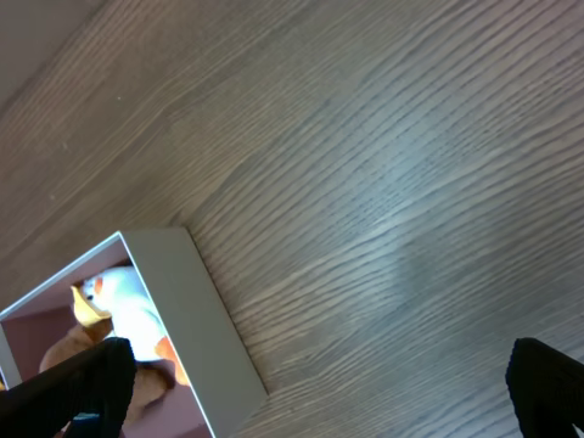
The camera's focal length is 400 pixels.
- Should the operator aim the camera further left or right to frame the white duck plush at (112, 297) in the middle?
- Left.
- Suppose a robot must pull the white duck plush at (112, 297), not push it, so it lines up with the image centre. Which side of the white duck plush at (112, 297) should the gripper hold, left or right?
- Right.
